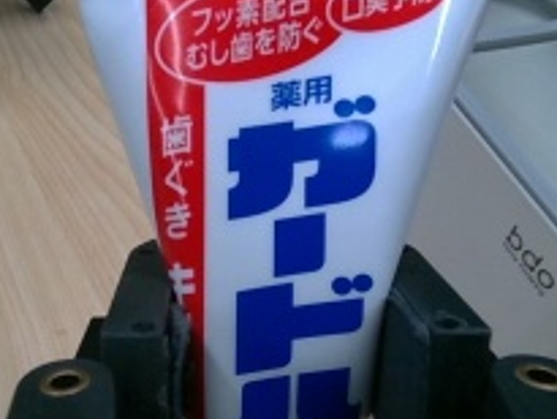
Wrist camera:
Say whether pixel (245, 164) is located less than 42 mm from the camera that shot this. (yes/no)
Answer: no
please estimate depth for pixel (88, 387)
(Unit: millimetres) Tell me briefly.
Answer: The camera is 64 mm from pixel (88, 387).
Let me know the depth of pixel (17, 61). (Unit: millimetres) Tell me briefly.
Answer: Its depth is about 348 mm.
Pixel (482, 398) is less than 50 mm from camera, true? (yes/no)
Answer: no
